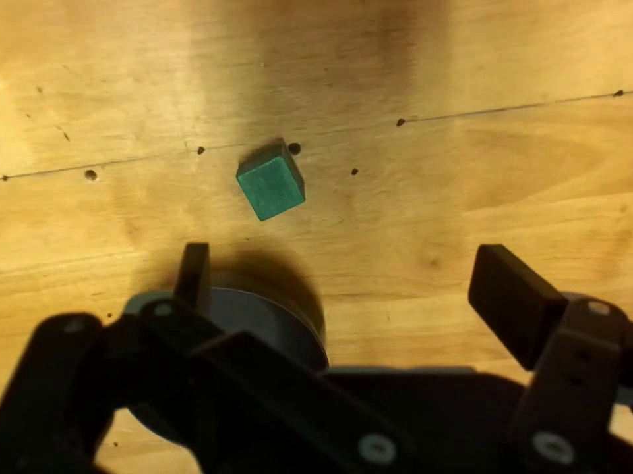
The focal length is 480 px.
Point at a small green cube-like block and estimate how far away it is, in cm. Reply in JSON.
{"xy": [270, 178], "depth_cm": 32.5}
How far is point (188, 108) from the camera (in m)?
0.347
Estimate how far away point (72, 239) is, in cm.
39.7
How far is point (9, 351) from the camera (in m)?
0.451
